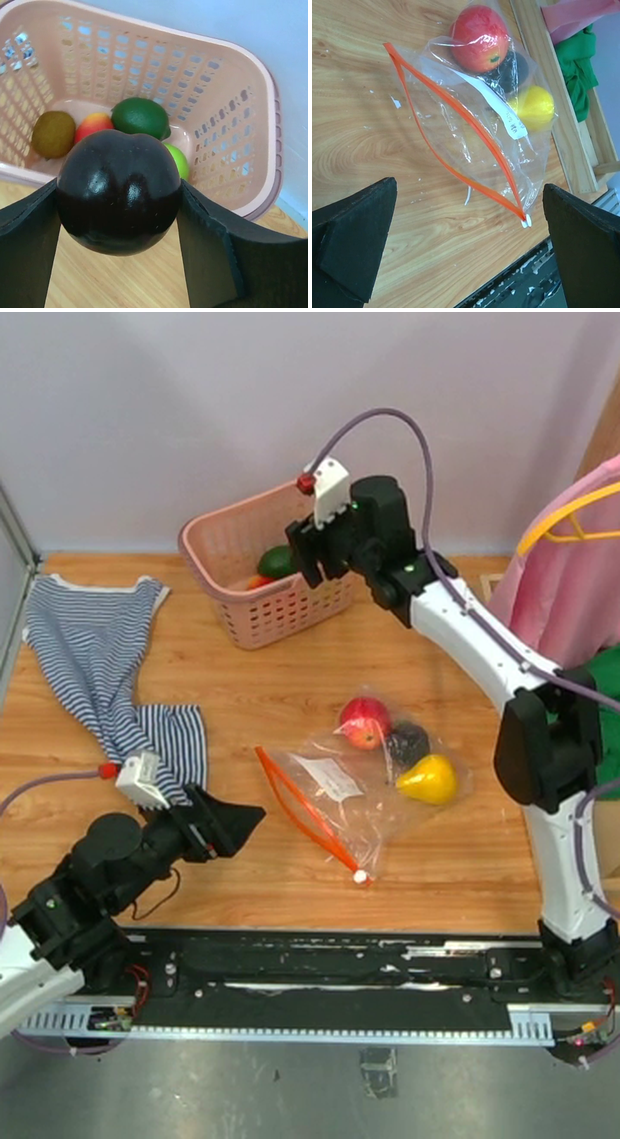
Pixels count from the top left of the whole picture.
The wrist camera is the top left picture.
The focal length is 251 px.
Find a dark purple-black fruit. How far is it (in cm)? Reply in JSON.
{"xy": [118, 190], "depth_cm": 11.0}
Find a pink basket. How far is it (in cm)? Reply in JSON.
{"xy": [120, 26], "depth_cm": 27.3}
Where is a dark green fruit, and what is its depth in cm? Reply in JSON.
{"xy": [140, 117], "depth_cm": 34.7}
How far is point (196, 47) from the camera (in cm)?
27.7
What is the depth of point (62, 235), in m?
0.338
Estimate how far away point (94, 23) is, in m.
0.275
